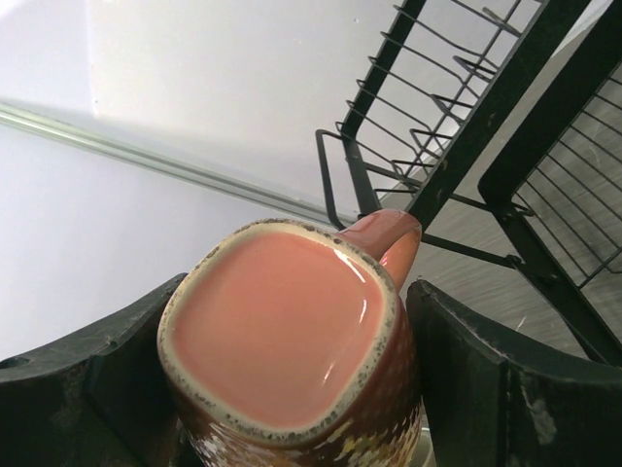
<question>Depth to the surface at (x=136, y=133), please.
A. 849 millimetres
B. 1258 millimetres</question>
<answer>A</answer>
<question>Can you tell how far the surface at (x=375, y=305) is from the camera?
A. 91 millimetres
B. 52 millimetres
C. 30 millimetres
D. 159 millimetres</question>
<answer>A</answer>
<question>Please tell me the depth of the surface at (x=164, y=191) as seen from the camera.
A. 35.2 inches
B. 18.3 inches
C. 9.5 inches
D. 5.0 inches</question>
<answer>A</answer>
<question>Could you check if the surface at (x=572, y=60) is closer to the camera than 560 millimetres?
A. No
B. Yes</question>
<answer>B</answer>
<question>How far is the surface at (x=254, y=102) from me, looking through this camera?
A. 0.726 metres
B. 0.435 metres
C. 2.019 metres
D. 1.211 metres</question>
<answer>A</answer>
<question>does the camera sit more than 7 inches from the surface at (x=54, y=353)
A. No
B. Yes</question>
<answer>A</answer>
